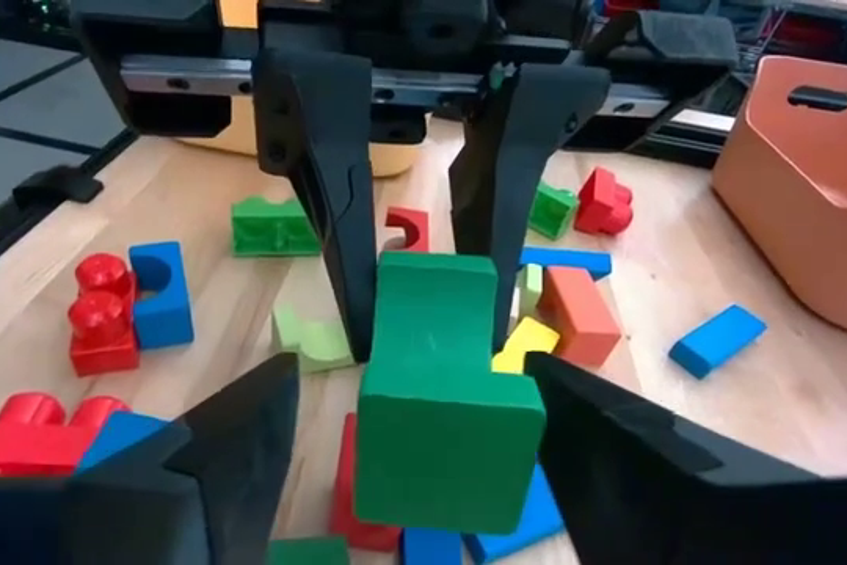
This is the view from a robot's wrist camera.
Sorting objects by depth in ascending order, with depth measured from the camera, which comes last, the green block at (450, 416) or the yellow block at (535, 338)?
the yellow block

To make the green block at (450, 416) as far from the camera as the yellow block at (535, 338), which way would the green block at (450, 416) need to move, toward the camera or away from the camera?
away from the camera

